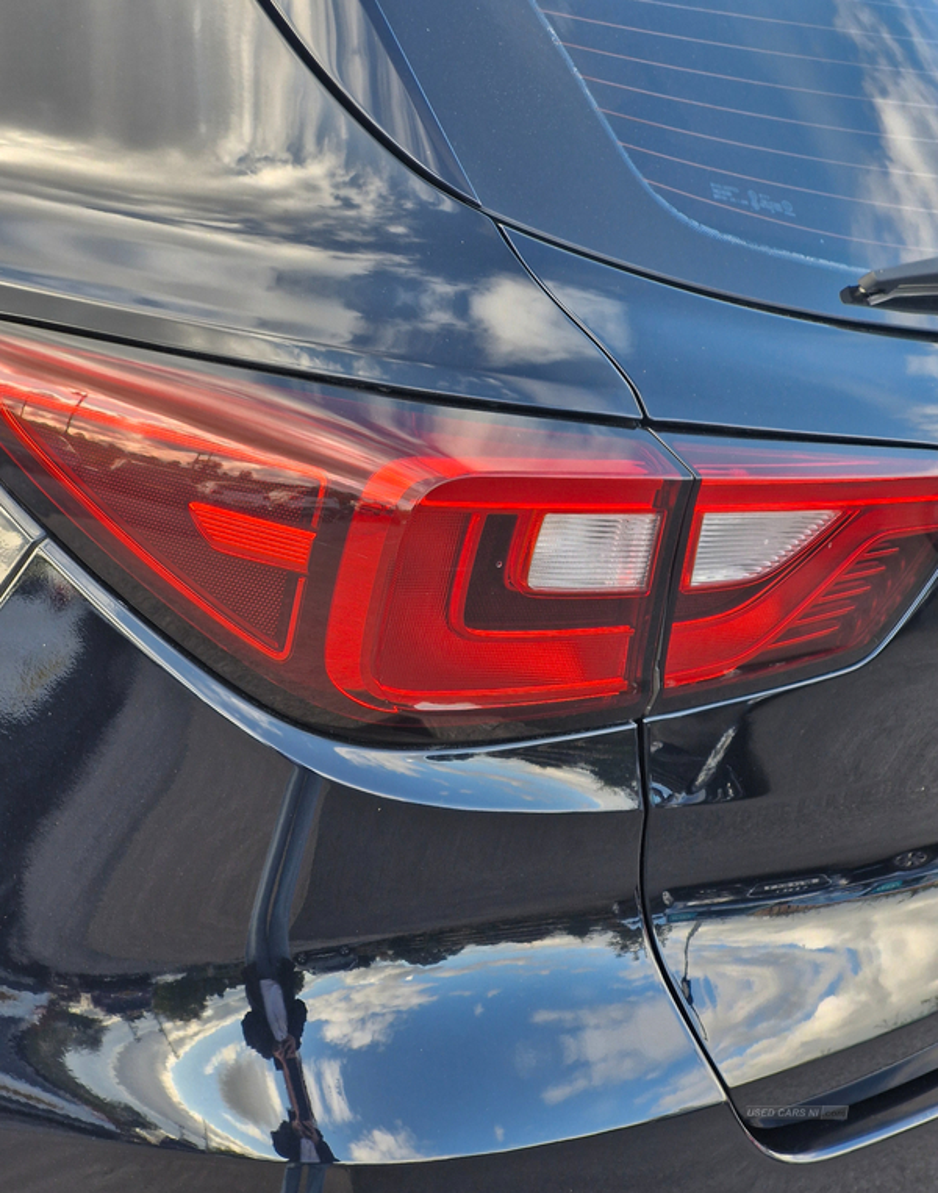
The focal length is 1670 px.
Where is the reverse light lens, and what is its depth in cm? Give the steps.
Pixel: (752, 543)
Edges: (694, 563), (835, 515)
Size in the image = √((835 - 694)² + (563 - 515)²) = 149 px
Physical size ≈ 9.6 cm
Distance from the camera = focal length × physical size / size in the image = 1670 × 9.6 / 149 = 107.6 cm
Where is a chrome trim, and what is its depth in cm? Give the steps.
Pixel: (388, 765)
Edges: (36, 554), (637, 807)
Size in the image = √((637 - 36)² + (807 - 554)²) = 652 px
Physical size ≈ 41.6 cm
Distance from the camera = focal length × physical size / size in the image = 1670 × 41.6 / 652 = 106.6 cm
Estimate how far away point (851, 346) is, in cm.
115.9
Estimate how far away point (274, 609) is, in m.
1.034
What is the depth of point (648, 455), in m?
1.045
